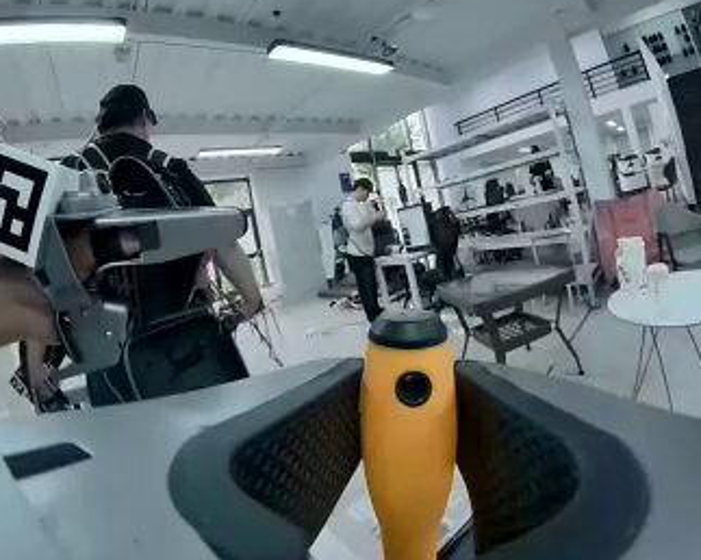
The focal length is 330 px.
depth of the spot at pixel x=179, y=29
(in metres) It's roughly 1.921m from the lens.
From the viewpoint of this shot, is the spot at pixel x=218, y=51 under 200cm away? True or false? false
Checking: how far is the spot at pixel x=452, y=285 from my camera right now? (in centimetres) The spot at pixel x=452, y=285 sits about 210.3cm away.
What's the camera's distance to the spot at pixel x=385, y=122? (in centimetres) It's about 480.9cm away.
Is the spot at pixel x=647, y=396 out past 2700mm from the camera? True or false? false
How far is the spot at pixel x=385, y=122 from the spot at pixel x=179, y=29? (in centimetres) They're about 351.5cm apart.
